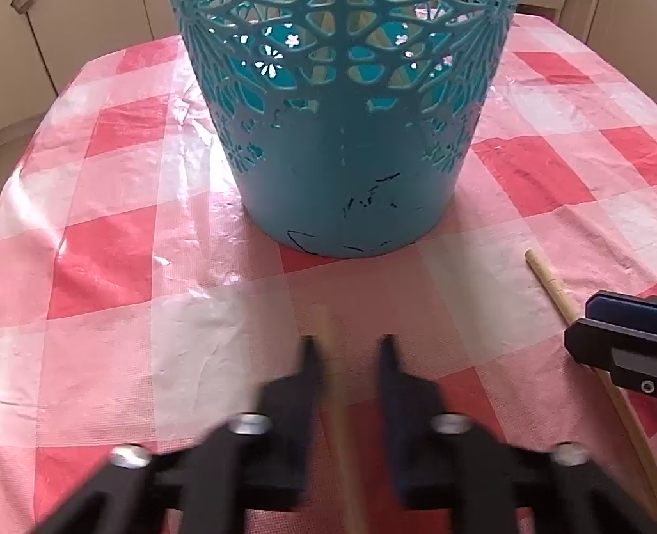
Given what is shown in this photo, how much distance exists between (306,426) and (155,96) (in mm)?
249

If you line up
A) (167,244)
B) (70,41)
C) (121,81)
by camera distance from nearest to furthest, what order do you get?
1. (167,244)
2. (121,81)
3. (70,41)

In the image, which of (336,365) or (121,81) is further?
(121,81)

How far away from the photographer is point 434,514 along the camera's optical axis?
98 mm

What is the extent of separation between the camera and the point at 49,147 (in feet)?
0.70

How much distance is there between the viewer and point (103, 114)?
231mm

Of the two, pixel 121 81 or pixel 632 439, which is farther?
pixel 121 81

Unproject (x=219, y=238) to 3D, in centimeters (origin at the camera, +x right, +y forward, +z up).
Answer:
(-4.7, 16.4, 1.2)

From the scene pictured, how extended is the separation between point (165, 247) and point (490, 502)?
154mm

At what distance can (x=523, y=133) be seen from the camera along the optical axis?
20.3cm

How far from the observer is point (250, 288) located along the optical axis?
0.15 m

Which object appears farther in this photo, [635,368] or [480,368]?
[480,368]

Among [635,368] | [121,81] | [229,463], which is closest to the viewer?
[229,463]

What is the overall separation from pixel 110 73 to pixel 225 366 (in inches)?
11.30

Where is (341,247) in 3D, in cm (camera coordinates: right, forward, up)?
(0.5, 15.1, 0.7)

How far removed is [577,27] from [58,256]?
45.25 inches

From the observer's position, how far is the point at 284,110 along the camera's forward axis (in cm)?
10.0

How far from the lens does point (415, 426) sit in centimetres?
8.2

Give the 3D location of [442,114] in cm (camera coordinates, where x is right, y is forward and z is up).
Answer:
(3.3, 10.6, 4.5)

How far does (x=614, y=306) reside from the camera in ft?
0.37

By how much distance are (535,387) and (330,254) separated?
92 mm

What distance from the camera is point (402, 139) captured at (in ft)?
0.36
